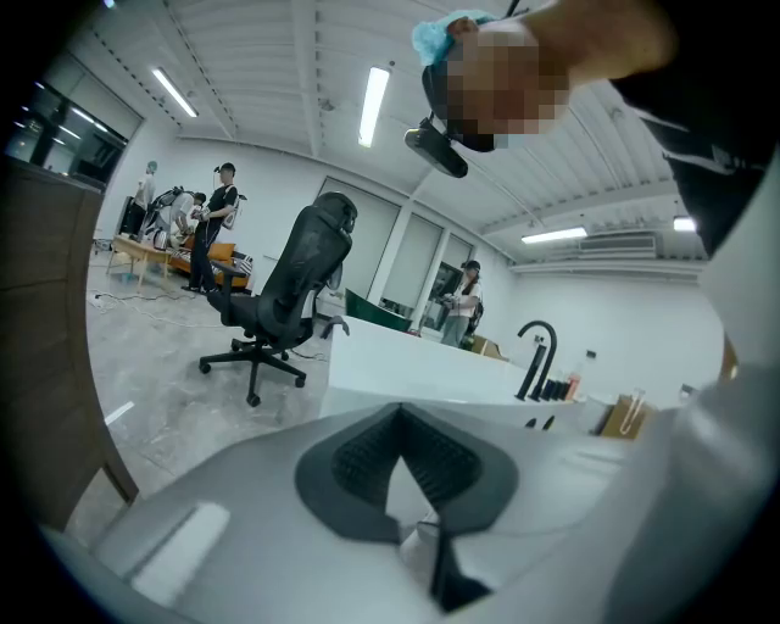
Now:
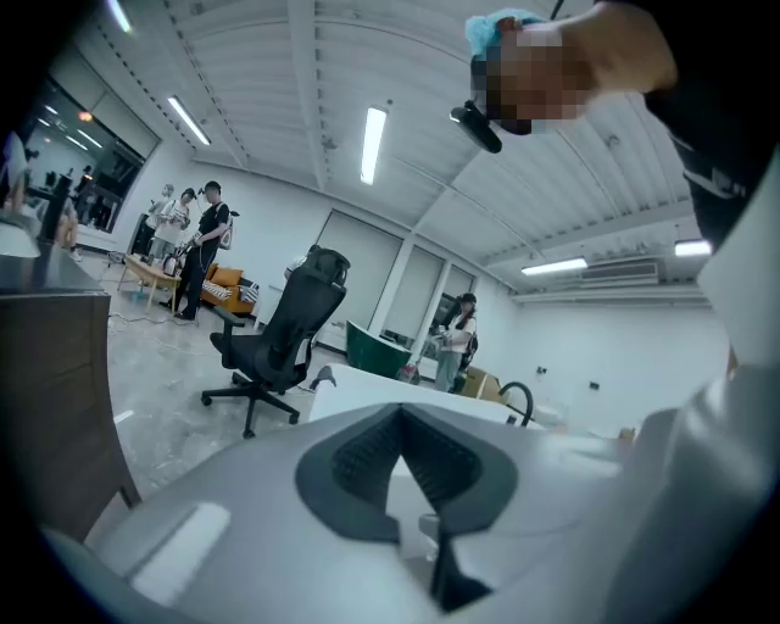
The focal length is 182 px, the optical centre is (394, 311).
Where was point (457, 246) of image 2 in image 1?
[456, 214]
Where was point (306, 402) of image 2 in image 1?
[312, 368]
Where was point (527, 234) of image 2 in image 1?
[527, 202]
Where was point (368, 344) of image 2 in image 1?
[369, 312]
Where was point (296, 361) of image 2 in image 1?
[303, 314]
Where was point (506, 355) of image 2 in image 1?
[505, 324]
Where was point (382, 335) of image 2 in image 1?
[381, 304]
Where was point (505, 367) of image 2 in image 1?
[504, 335]
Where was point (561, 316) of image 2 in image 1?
[558, 286]
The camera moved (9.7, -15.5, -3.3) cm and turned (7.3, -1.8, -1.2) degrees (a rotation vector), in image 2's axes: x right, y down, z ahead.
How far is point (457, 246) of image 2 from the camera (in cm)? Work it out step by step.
In image 1: (456, 214)
Lens distortion: too large to triangulate
Estimated depth ≈ 353.3 cm
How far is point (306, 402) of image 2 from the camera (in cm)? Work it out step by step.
In image 1: (312, 368)
Lens distortion: too large to triangulate
Estimated depth ≈ 135.9 cm
